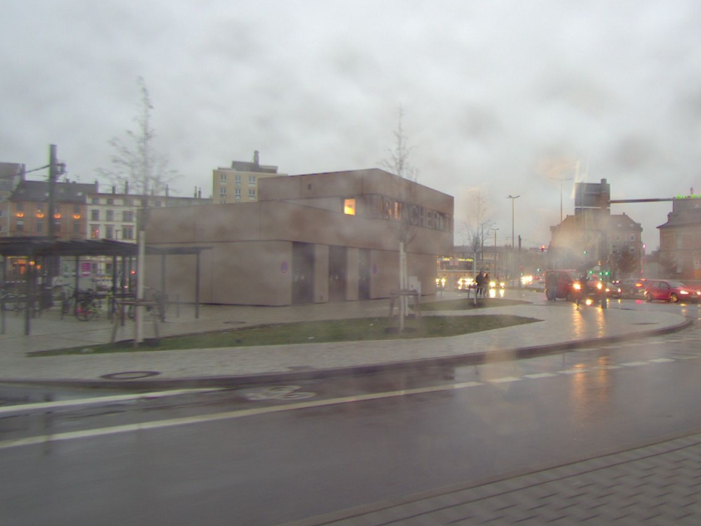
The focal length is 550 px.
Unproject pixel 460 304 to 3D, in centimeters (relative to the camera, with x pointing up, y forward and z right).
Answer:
(-188, 2541, 519)

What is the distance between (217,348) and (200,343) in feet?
5.23

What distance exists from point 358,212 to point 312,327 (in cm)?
1470

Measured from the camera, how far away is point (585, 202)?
86.9 ft

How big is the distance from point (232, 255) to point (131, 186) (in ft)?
44.4

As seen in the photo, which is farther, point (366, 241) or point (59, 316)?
point (366, 241)

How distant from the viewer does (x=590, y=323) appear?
1424cm

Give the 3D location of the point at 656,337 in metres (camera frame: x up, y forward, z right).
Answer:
(-1.62, 11.59, 6.86)

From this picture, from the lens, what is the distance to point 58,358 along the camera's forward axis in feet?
33.0

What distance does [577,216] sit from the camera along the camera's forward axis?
26.4 meters

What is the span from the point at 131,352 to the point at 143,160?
14.8ft

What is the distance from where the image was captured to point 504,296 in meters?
30.2

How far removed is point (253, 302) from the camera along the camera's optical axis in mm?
24974

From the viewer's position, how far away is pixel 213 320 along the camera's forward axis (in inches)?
721

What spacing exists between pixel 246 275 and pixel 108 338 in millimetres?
12638

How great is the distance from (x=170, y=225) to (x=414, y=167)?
17204 millimetres

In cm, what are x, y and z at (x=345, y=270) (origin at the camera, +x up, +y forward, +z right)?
(-36, 2998, -20)

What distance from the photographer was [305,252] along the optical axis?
2735cm

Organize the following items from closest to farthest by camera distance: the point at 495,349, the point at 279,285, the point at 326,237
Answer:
the point at 495,349 → the point at 279,285 → the point at 326,237

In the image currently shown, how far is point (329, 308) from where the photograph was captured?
22590 mm

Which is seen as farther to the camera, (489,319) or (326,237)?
(326,237)

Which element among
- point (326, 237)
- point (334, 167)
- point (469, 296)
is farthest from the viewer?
point (334, 167)

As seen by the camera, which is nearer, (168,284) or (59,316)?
(59,316)
